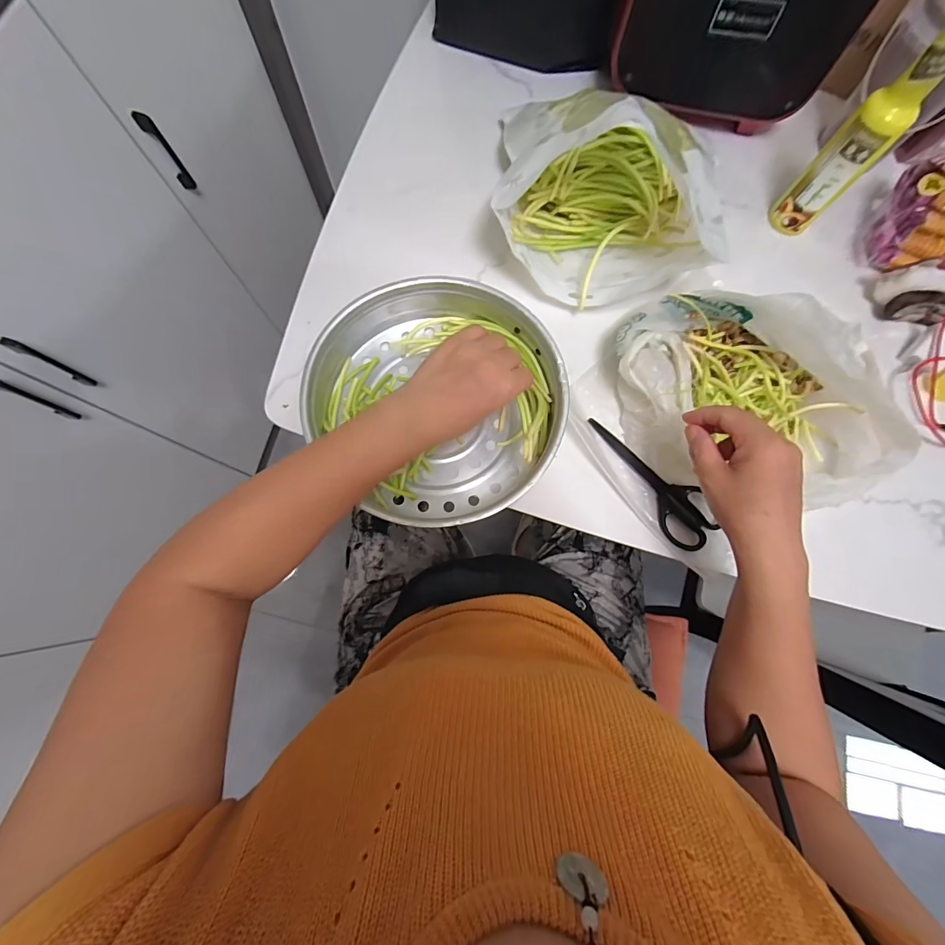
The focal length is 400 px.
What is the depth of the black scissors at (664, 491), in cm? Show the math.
Opposite edges: (595, 420), (684, 551)
Actual size across the view ≈ 17.2 cm
Size in pixels = √((684 − 595)² + (551 − 420)²) = 158 px
Depth = focal length × actual size ÷ size in pixels = 400 × 17.2 ÷ 158 = 43.5 cm
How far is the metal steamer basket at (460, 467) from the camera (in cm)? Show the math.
Opposite edges: (299, 402), (568, 402)
Actual size across the view ≈ 28.4 cm
Size in pixels = 568 − 299 = 269 px
Depth = focal length × actual size ÷ size in pixels = 400 × 28.4 ÷ 269 = 42.2 cm
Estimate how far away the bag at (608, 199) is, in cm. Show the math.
Opposite edges: (491, 204), (720, 204)
Actual size across the view ≈ 25.2 cm
Size in pixels = 720 − 491 = 229 px
Depth = focal length × actual size ÷ size in pixels = 400 × 25.2 ÷ 229 = 44.0 cm
